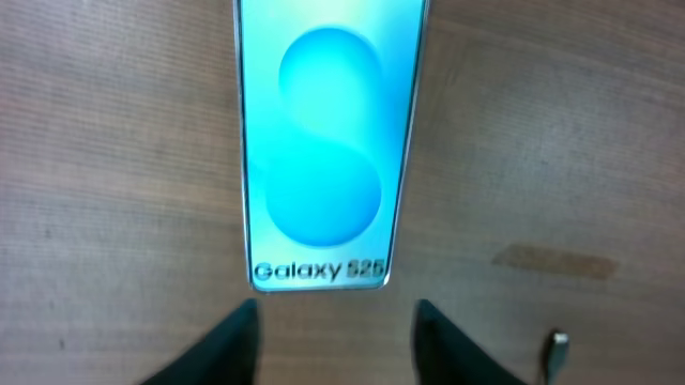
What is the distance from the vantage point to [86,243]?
0.15 meters

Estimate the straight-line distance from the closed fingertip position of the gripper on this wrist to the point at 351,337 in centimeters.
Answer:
11.7

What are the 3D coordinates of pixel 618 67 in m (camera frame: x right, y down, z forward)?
(0.130, -0.060, 0.162)

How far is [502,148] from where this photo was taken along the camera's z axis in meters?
0.17

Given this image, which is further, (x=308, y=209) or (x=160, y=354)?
(x=160, y=354)

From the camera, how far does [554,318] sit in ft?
0.74

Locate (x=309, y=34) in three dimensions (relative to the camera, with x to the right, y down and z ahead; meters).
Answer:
(-0.012, -0.058, 0.127)

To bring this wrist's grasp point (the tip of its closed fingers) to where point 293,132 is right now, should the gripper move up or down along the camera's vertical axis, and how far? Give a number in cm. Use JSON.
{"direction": "up", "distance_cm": 5.9}

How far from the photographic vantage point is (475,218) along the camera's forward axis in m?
0.18

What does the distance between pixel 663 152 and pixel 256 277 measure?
224 mm

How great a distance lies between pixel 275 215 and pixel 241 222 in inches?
0.72

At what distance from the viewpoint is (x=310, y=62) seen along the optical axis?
0.13 m

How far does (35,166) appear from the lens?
0.446 ft

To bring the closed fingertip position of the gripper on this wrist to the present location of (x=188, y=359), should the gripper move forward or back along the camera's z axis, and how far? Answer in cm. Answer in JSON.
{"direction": "back", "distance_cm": 3.4}

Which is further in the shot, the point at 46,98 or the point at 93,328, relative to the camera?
the point at 93,328

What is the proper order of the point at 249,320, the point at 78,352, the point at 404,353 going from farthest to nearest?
the point at 404,353
the point at 78,352
the point at 249,320

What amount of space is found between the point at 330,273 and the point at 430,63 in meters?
0.11

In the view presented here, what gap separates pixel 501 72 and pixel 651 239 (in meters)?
0.15

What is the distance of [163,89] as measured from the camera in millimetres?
133

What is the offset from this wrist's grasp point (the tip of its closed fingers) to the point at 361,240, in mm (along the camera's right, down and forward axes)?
(10, -12, 70)

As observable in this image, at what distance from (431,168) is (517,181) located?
1.91 inches

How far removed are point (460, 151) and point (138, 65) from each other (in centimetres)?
14.0

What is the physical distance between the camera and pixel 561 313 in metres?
0.22

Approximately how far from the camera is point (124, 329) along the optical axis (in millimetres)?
173

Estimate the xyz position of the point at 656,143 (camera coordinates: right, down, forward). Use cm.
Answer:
(16.7, -2.7, 18.3)

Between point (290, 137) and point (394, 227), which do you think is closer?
point (290, 137)

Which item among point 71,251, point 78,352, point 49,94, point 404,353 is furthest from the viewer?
point 404,353
